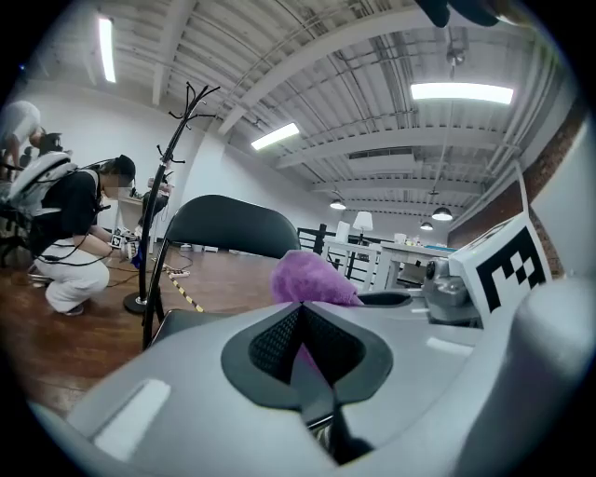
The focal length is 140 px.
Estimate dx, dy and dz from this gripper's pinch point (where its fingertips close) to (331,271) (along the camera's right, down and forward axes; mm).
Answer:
(27, -15, 32)

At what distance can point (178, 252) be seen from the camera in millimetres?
1995

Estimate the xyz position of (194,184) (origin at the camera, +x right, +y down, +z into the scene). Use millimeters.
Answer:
(-2098, -1010, 2375)

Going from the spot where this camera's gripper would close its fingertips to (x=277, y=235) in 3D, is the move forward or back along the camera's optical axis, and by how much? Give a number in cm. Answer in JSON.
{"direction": "forward", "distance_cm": 38.4}

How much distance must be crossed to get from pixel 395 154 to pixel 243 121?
3.26 metres

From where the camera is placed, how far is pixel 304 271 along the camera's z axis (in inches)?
5.64

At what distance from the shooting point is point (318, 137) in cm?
272.1

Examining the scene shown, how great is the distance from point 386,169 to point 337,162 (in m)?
1.28

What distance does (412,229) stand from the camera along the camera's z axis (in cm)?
435.3

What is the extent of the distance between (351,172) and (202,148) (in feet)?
12.69

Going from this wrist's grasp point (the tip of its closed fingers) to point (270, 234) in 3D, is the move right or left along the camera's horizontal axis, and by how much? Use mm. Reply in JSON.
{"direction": "left", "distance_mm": 104}

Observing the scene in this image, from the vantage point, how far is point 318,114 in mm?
2088

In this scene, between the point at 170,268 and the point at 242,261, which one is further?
the point at 242,261

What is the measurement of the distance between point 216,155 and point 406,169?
4.19m

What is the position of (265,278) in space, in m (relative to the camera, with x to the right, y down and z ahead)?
(-0.497, 0.665, 2.079)

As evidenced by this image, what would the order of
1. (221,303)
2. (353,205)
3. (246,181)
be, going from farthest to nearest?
1. (353,205)
2. (246,181)
3. (221,303)

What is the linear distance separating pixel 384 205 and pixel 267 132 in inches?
180.87

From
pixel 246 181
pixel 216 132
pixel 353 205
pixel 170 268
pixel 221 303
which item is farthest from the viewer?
pixel 353 205

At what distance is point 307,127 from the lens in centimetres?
247.1

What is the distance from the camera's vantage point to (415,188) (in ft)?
10.22

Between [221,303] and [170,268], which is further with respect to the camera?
[170,268]

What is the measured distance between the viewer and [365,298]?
146 millimetres

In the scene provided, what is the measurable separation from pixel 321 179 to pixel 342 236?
12.181 ft

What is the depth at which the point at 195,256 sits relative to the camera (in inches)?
82.60

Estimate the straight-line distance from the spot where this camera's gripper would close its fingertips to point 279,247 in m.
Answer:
0.38

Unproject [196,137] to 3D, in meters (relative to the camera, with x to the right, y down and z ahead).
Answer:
(-2.162, -2.067, 2.230)
